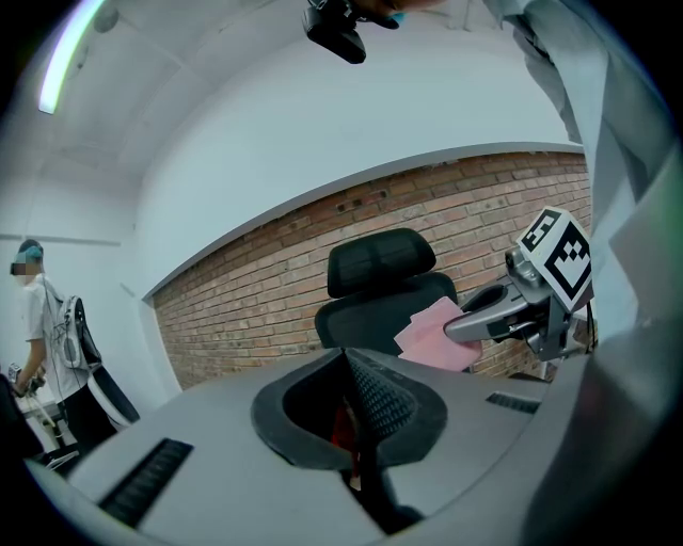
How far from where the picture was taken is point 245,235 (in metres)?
0.82

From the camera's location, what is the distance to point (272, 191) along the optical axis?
0.65 metres

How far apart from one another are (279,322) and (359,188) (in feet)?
2.48

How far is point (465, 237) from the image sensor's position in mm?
551

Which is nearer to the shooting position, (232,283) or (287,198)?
(287,198)

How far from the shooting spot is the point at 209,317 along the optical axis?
925mm

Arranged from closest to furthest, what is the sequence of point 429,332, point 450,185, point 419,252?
point 429,332 → point 419,252 → point 450,185

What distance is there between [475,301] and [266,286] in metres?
0.83

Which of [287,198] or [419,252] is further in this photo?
[287,198]

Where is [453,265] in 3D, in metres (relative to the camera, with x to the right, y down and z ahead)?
(0.451, -0.015, 0.565)

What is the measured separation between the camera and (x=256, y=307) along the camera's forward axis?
0.80 meters

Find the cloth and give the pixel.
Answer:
(427,336)

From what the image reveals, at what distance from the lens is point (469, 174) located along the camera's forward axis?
0.54 meters

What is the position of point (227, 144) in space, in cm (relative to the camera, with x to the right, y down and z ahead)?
(-72.0, -79.8, 74.3)

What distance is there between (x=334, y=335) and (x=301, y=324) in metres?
0.27

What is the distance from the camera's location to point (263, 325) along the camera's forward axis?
31.27 inches

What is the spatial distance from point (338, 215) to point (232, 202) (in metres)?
0.57

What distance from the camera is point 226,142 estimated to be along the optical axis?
74.7 cm
